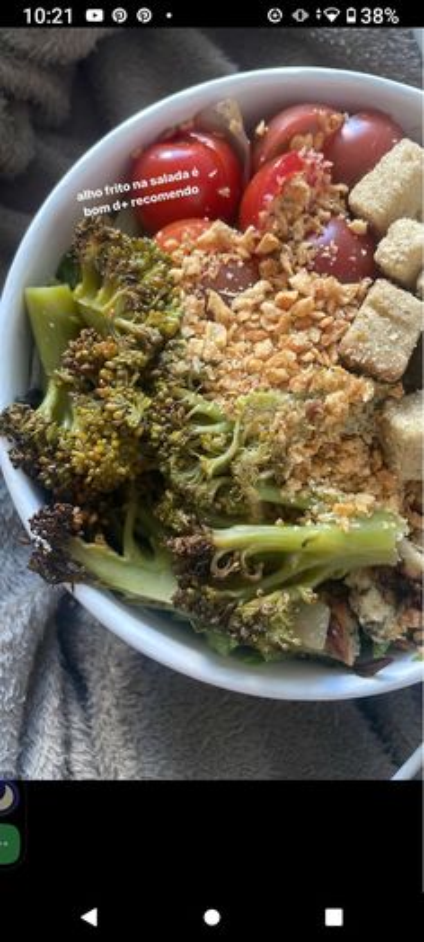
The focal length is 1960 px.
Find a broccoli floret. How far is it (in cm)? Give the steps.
Pixel: (290, 550)
Endpoints: (178, 558), (401, 538)
Apparent size = √((401 − 178)² + (558 − 538)²) = 224 px
Physical size ≈ 5.9 cm
Depth = focal length × physical size ÷ apparent size = 1960 × 5.9 ÷ 224 = 51.6 cm
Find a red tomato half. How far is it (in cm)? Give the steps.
Pixel: (185, 180)
Endpoints: (133, 195), (239, 166)
Apparent size = √((239 − 133)² + (195 − 166)²) = 110 px
Physical size ≈ 3.1 cm
Depth = focal length × physical size ÷ apparent size = 1960 × 3.1 ÷ 110 = 55.2 cm
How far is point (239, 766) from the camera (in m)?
0.57
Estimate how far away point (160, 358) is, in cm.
52.9
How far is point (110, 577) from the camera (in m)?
0.53
